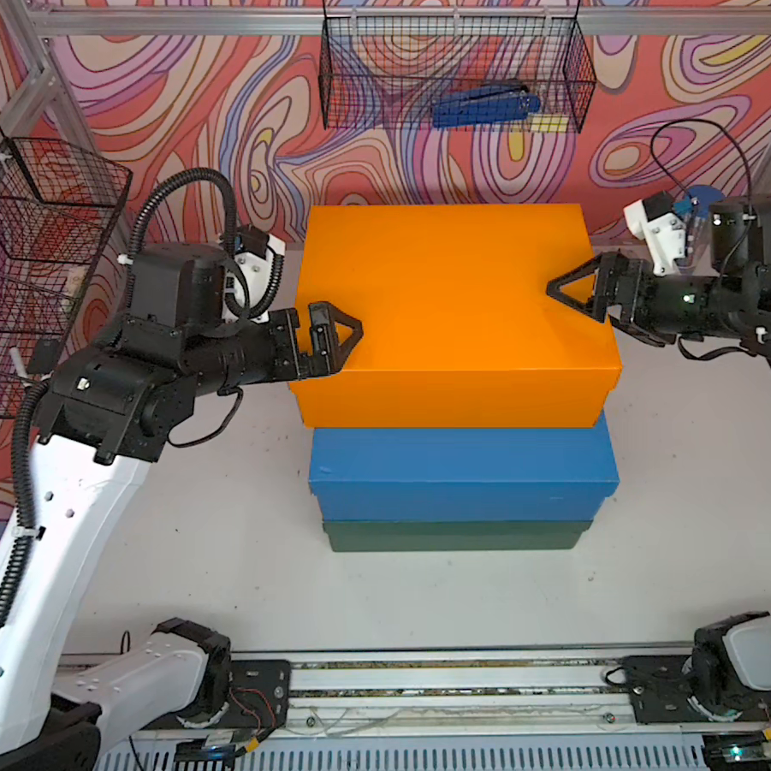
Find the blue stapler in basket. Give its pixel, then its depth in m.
(517, 103), 0.879 m
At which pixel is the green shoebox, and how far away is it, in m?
(374, 536), 0.796 m
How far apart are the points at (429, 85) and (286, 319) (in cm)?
61.4
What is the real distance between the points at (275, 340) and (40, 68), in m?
0.681
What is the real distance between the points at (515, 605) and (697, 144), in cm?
82.6
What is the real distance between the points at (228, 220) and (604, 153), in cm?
79.5
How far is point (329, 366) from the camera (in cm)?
55.8
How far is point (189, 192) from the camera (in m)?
1.174
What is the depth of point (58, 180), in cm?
99.1
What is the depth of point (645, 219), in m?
0.634
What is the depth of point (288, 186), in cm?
116.7
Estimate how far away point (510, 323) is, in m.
0.649
